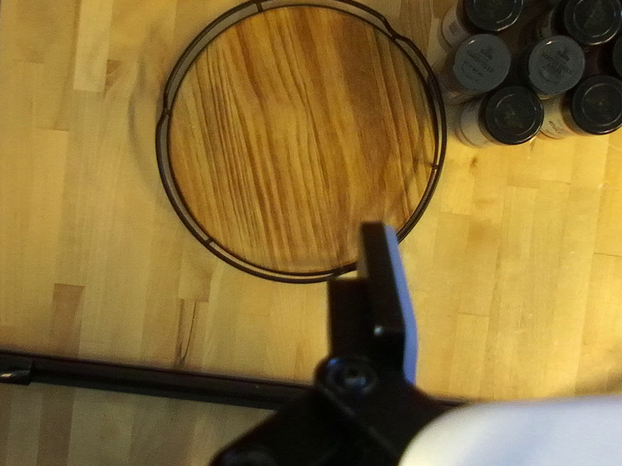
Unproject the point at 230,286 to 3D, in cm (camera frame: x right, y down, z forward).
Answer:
(-7.2, 4.8, 62.1)

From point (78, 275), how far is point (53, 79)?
0.18 metres

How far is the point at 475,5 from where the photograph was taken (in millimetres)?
491

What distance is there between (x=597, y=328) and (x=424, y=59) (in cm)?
28.7

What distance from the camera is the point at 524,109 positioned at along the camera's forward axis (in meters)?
0.50

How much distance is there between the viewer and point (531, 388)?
0.63 metres

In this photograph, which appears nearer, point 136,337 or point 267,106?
point 267,106

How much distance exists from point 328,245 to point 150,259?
16.3 cm

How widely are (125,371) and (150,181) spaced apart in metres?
0.17

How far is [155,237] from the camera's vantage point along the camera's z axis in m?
0.62

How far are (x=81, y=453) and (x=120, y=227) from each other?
0.697ft

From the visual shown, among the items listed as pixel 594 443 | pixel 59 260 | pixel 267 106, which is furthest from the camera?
pixel 59 260

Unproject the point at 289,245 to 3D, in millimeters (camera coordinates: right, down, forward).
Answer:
(-19, 10, 593)

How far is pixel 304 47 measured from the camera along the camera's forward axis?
0.57m

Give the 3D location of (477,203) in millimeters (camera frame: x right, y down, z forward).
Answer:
(149, -27, 613)

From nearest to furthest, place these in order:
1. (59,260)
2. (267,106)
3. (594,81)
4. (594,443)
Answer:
(594,443) → (594,81) → (267,106) → (59,260)

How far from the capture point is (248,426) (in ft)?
2.08

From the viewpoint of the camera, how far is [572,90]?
501 millimetres

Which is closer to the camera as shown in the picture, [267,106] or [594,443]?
[594,443]

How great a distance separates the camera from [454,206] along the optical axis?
0.61m

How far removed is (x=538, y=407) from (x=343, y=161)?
0.51 m

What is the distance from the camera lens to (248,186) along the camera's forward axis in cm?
58.7
